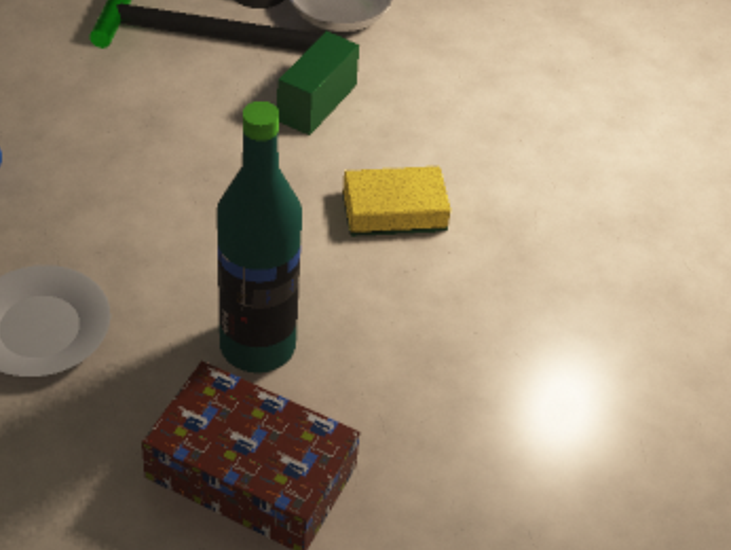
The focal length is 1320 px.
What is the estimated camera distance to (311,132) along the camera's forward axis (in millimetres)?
1502

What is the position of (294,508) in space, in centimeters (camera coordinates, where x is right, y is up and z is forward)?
(-6.0, -19.6, 111.1)

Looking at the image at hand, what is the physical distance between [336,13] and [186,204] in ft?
1.240

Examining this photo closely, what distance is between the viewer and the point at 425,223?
55.16 inches

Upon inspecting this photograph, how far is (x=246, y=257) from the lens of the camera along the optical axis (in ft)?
3.776

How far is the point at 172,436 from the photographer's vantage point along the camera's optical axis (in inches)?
45.24

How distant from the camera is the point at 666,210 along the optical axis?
4.793 ft

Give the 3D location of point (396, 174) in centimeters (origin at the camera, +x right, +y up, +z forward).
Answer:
(3.3, 10.8, 142.1)

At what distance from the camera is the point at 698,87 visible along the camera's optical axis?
63.17 inches

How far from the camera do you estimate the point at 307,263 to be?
4.504ft

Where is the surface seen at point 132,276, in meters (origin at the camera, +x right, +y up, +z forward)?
(-0.240, -0.001, 1.344)

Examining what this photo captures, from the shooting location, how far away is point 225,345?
4.158 feet

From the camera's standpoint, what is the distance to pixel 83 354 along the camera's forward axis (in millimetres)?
1255
